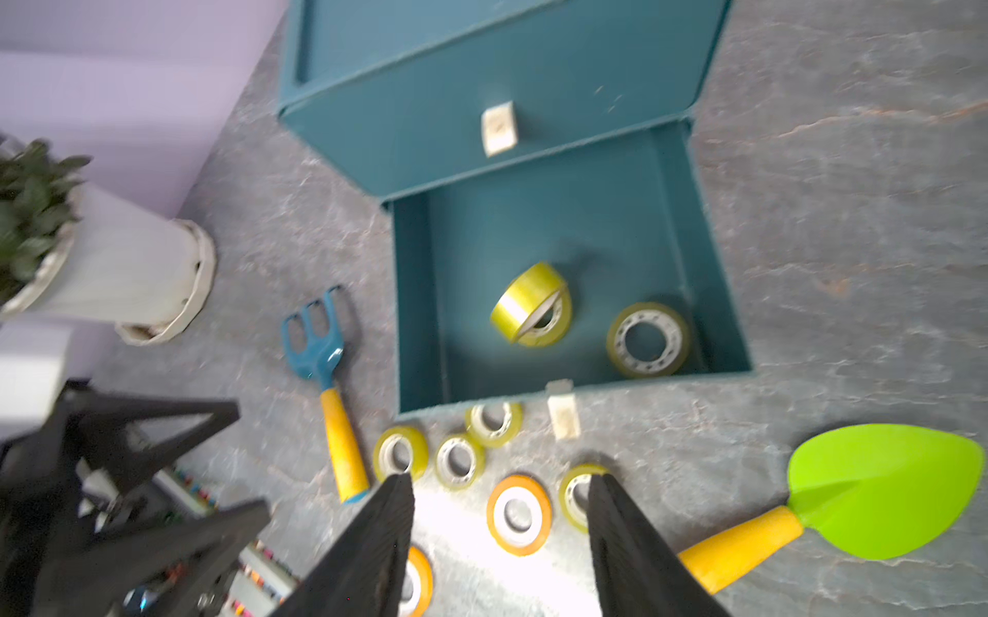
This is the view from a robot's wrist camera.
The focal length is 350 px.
**Question:** Is the arm lined up on the drawer at pixel <392, 75>, give or take 5.1 centimeters?
**Answer:** no

**Question:** How far is the yellow-green tape roll at pixel <646, 313> from the end of the gripper fingers? Round it.
**Answer:** 16 centimeters

**Question:** left/right distance from the fingertips to the green shovel at pixel <883, 483>
Round it.
**Answer:** right 25 centimeters

**Question:** What's the approach distance from the fingertips to the green shovel at pixel <883, 483>? Round it.
**Answer:** 9 centimeters

